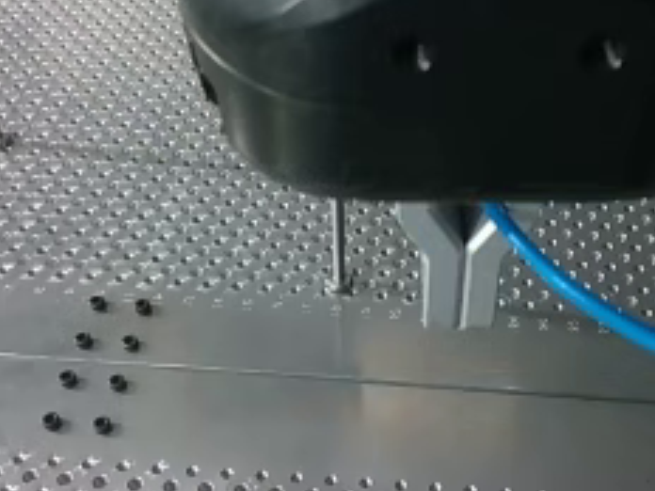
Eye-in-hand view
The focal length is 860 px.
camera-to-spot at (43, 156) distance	69.2 centimeters
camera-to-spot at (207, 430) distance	51.9 centimeters
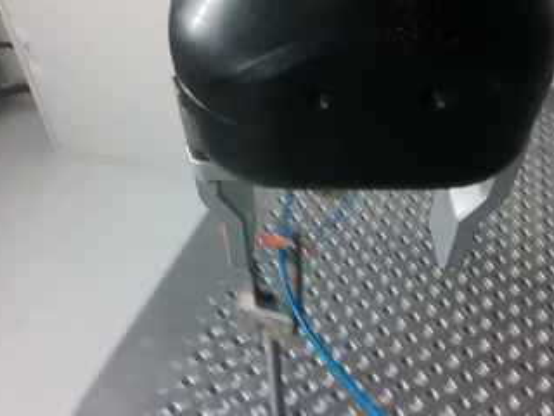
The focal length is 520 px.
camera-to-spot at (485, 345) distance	37.9 centimeters
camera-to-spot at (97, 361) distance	122.1 centimeters
